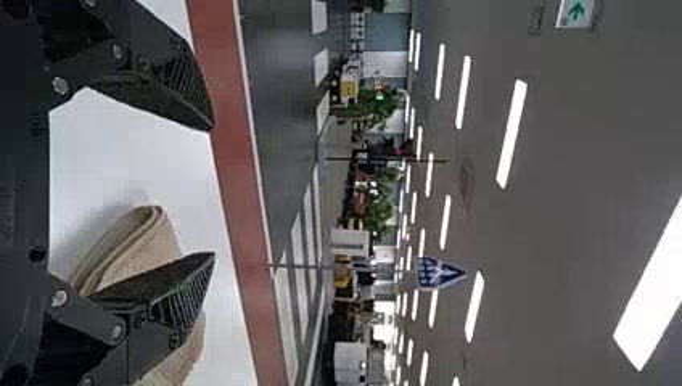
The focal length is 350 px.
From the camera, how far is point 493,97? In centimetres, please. 472.4 centimetres
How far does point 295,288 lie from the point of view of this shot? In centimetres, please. 496.3 centimetres
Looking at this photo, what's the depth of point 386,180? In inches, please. 512.4 inches
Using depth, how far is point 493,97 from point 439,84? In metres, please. 3.722 metres
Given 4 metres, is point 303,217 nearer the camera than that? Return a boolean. false
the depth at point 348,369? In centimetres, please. 787.6 centimetres
